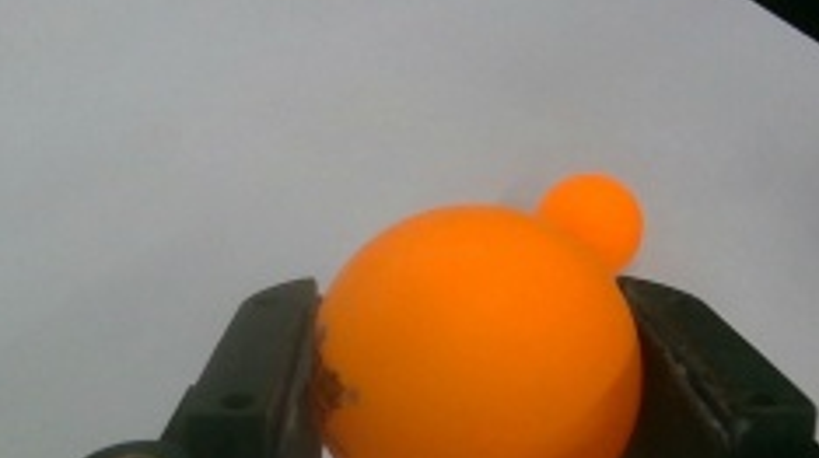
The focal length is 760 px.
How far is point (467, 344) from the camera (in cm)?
7.1
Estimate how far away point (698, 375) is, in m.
0.071
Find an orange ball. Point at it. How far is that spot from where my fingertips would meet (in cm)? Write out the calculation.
Where the fingertips would meet: pixel (457, 344), depth: about 11.4 cm
Orange ball: pixel (477, 375), depth: about 7.0 cm
Forward = object depth - fingertip depth = 7.0 - 11.4 = -4.4 cm
Right of the fingertips: about -0.2 cm
Down from the fingertips: about 0.0 cm
Distance = sqrt(forward^2 + right^2 + down^2) = sqrt((-4.4)^2 + (-0.2)^2 + 0.0^2) = 4.4 cm
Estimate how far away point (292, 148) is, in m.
0.297
